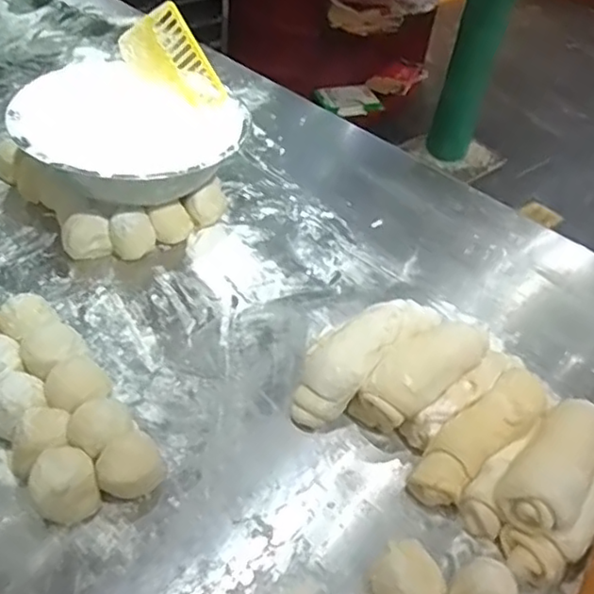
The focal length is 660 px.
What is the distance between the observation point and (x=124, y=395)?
637 mm

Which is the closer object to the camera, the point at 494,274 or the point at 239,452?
the point at 239,452

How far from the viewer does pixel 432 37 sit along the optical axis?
2547mm

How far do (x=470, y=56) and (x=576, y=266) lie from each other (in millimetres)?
1550

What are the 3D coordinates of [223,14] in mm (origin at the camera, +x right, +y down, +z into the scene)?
(-238, -923, 2106)

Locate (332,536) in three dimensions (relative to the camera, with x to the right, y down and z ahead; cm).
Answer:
(2.9, 20.2, 56.7)

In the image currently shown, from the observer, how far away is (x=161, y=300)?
0.73 m

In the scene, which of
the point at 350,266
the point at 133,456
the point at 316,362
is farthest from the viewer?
the point at 350,266

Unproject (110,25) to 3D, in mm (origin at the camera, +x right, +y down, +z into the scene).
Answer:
(-363, -529, 1246)

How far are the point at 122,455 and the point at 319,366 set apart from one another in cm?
19.7

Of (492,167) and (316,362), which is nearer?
(316,362)

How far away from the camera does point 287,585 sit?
534 millimetres

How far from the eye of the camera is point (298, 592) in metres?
0.53

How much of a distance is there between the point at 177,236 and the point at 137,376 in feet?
0.68

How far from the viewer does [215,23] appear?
6.957ft

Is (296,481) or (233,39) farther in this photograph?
(233,39)

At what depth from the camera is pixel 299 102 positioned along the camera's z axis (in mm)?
1067

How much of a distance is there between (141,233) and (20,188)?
19.6cm

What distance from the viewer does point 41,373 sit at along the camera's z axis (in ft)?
2.01

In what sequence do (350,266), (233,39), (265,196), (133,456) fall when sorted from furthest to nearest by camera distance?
(233,39) → (265,196) → (350,266) → (133,456)

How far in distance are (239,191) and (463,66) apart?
157.0 centimetres

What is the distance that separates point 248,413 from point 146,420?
3.83 inches

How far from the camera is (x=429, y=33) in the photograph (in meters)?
2.54
